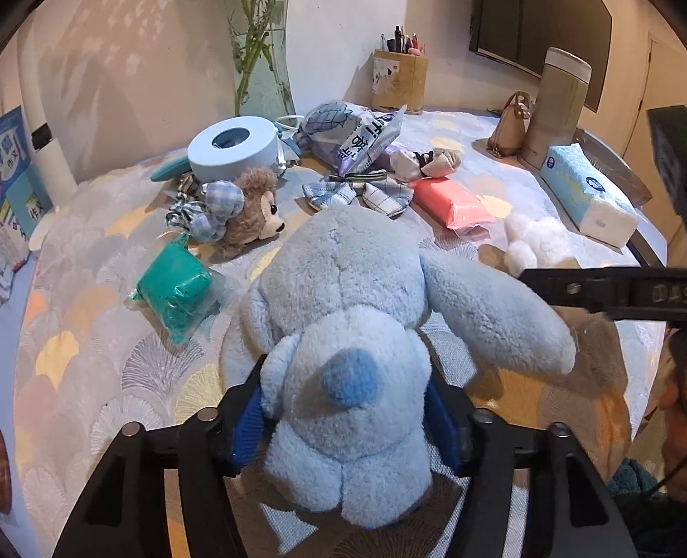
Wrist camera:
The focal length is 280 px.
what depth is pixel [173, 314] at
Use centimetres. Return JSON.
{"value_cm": 12.1}
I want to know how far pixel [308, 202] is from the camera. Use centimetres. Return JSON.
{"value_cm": 20.9}
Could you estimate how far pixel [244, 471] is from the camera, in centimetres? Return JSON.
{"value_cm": 9.4}
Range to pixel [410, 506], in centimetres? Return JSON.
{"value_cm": 6.1}
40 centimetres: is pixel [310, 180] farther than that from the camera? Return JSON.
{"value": false}
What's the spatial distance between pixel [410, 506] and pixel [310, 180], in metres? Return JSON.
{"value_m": 0.246}
